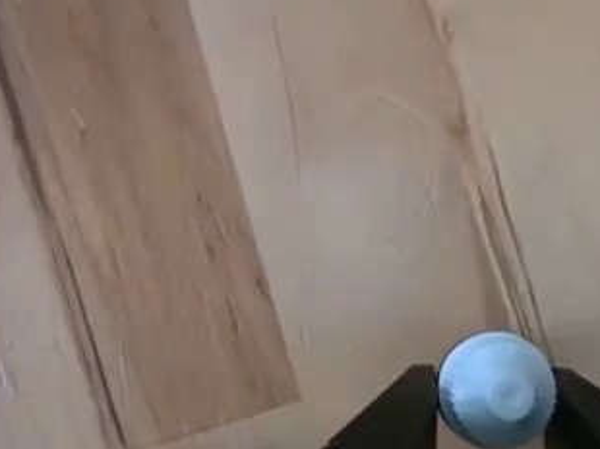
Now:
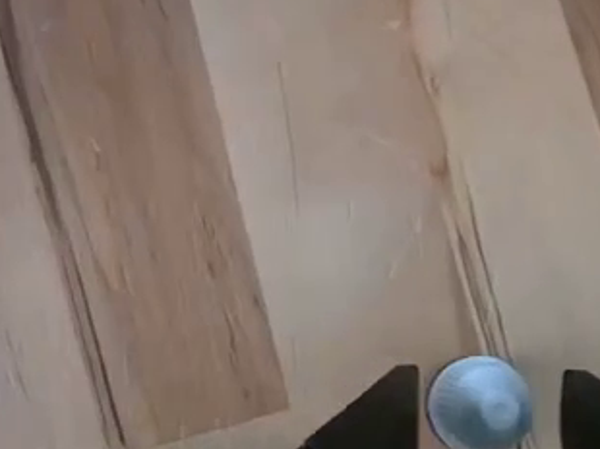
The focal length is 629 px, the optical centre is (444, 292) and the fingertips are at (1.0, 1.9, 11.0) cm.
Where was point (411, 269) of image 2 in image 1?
[429, 241]
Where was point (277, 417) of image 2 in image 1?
[288, 409]
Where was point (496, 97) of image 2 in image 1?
[518, 41]
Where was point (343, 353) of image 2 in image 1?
[357, 336]
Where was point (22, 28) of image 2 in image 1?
out of view
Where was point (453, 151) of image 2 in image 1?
[471, 105]
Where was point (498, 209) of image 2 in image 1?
[525, 169]
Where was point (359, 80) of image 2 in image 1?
[363, 32]
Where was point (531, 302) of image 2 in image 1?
[567, 270]
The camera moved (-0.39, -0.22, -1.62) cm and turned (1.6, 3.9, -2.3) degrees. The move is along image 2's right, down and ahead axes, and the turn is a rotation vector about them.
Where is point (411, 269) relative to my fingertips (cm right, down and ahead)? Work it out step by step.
Match in image 1: (429, 241)
Lens distortion: small
With the camera's turn undone = (429, 241) rotated by (-1.6, -3.9, 2.3) degrees = (388, 257)
Disparity in x = 388 - 411 = -23 px
Pixels from centre = 388 - 444 = -56 px
Depth = (focal length × move right - pixels from centre × move ahead) / disparity = (629 × (-0.39) - (-56) × (-1.62)) / (-23) = (-245.31 - 90.72) / (-23) = -336.03 / (-23) = 14.6 cm
Right of the camera = (x - centre x) × depth / focal length = (411 - 444) × 14.6 / 629 = -0.8 cm
Down from the camera = (y - centre y) × depth / focal length = (269 - 292) × 14.6 / 629 = -0.5 cm
From the fingertips = (right, down, depth) - fingertips = (-0.8, -0.5, 14.6) - (1.0, 1.9, 11.0) = (-1.8, -2.4, 3.6) cm
Between the fingers? no
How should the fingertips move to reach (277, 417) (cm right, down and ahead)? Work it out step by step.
Match in image 1: (288, 409)
Lens distortion: small
With the camera's turn undone = (288, 409) rotated by (-1.6, -3.9, 2.3) degrees = (236, 422)
Disparity in x = 236 - 277 = -41 px
Pixels from centre = 236 - 444 = -208 px
Depth = (focal length × move right - pixels from centre × move ahead) / disparity = (629 × (-0.39) - (-208) × (-1.62)) / (-41) = (-245.31 - 336.96) / (-41) = -582.27 / (-41) = 14.2 cm
Right of the camera = (x - centre x) × depth / focal length = (277 - 444) × 14.2 / 629 = -3.8 cm
Down from the camera = (y - centre y) × depth / focal length = (417 - 292) × 14.2 / 629 = 2.8 cm
From the fingertips = (right, down, depth) - fingertips = (-3.8, 2.8, 14.2) - (1.0, 1.9, 11.0) = (-4.8, 0.9, 3.2) cm
Between the fingers? no
